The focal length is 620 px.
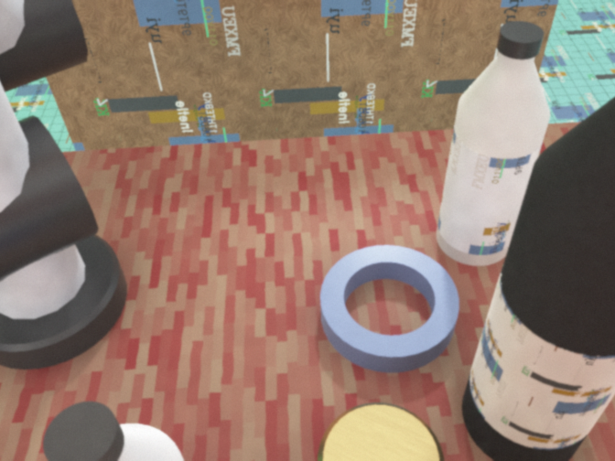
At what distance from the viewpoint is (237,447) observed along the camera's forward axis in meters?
0.454

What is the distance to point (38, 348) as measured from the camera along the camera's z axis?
48.4cm

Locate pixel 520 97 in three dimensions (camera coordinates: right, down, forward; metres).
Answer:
(0.154, -0.096, 0.442)

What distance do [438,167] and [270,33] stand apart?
0.317 metres

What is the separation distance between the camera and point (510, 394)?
1.240ft

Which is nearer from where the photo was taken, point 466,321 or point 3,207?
point 3,207

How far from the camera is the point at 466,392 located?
45.1cm

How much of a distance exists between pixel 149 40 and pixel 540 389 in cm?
67.1

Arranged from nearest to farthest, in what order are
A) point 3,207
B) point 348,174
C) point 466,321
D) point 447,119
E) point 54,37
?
point 3,207 → point 54,37 → point 466,321 → point 348,174 → point 447,119

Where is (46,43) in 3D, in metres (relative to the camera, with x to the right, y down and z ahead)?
(-0.196, -0.140, 0.467)

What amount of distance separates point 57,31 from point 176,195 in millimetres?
214

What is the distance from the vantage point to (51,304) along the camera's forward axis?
49.5cm

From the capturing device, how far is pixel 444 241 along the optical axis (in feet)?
1.858

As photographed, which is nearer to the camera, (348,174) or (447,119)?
(348,174)

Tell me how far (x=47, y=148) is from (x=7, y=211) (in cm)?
5.1

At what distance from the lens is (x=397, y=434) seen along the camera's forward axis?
0.420 metres

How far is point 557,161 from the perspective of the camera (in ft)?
0.933
